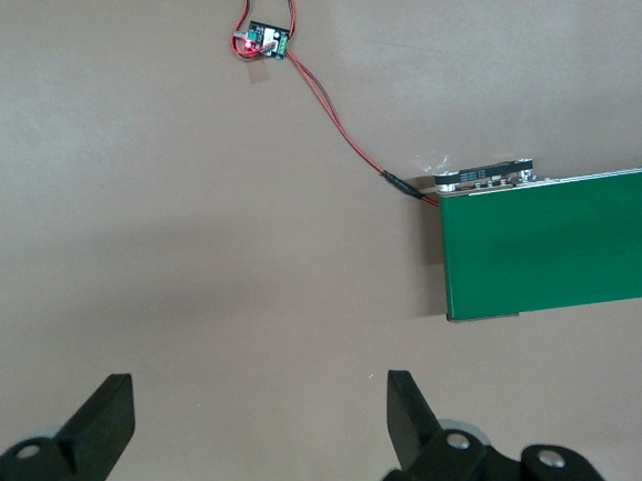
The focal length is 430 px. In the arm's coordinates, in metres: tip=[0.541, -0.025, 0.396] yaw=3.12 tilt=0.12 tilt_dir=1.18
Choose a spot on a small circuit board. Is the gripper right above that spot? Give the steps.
Small circuit board: at (260, 36)
Spot straight below the gripper: (295, 205)
Error right in the image ≈ -0.038 m
Error up in the image ≈ 0.208 m
Image right, in the arm's axes = (cos(yaw), sin(yaw)) = (cos(3.12), sin(3.12)) = (-1.000, 0.022)
Image up, in the arm's axes = (-sin(yaw), cos(yaw)) = (-0.022, -1.000)
Move = error right × image right + error up × image up = -0.038 × (-1.000, 0.022) + 0.208 × (-0.022, -1.000) = (0.033, -0.209) m
New position = tip + move = (0.541, -0.025) + (0.033, -0.209) = (0.574, -0.234) m
Length of the move = √(0.033² + (-0.209)²) = 0.212 m
Lined up (within 0.02 m)? 0.212 ≥ 0.02, so no
